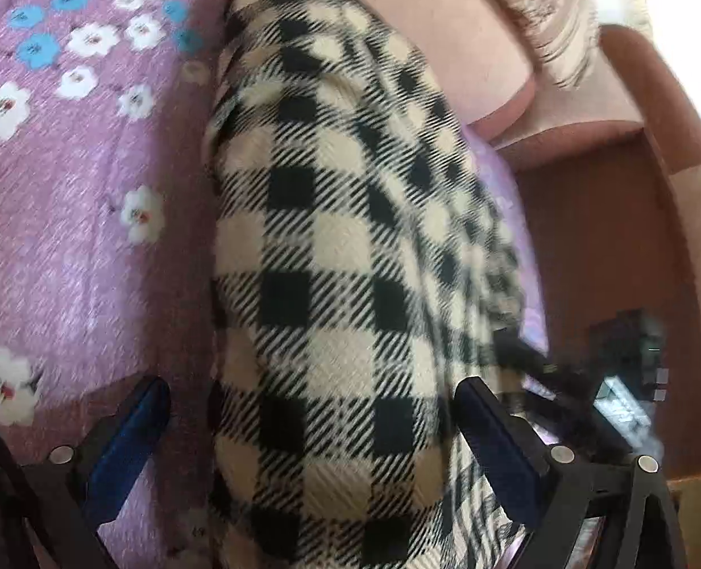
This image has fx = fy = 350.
the pink padded headboard at (430,3) distance from lens (m): 0.298
the purple flowered bed cover at (32,196) vs the point at (525,89) nearer: purple flowered bed cover at (32,196)
the point at (470,8) or the point at (65,51) nearer camera: point at (65,51)
the point at (545,249) distance from lens (m): 0.660
the pink padded headboard at (430,3) to the purple flowered bed cover at (32,196) dist (m): 0.420
farther object (the point at (614,253) | the point at (95,288)): point at (614,253)
